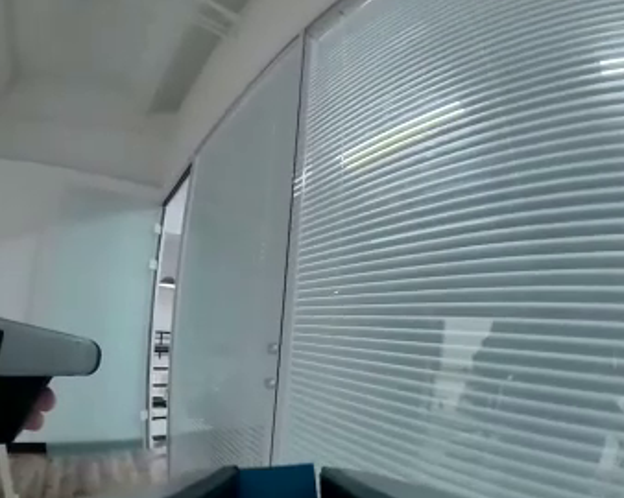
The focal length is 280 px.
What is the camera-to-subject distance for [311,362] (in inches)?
23.91

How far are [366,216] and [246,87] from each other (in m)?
1.148

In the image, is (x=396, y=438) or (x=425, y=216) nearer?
(x=396, y=438)

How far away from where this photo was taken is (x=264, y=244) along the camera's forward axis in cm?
88.2

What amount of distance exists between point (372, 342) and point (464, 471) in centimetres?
27.8

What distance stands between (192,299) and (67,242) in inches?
59.10

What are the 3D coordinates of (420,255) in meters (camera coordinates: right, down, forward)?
(0.191, 0.006, 0.491)

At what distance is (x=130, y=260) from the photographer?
213.5 cm

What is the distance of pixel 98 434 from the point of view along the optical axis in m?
1.571

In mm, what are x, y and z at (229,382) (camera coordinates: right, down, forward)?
(-281, 442, 839)

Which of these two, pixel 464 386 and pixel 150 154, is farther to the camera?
pixel 150 154

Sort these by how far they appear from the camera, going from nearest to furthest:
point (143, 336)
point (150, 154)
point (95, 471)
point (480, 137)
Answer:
point (480, 137) → point (95, 471) → point (143, 336) → point (150, 154)

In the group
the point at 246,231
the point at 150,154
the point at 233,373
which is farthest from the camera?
the point at 150,154

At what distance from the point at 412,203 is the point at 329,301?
0.268 metres

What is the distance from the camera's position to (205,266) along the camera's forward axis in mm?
1229

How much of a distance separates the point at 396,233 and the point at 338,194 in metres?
0.204

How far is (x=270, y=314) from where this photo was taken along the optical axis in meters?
0.767

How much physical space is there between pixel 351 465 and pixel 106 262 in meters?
2.389

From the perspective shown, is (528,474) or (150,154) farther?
(150,154)

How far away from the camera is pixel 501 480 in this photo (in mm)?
264

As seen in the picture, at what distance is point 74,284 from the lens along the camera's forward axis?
179.3 centimetres

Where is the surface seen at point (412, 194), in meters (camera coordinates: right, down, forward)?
(0.189, -0.108, 0.538)

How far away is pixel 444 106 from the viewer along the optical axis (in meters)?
0.537
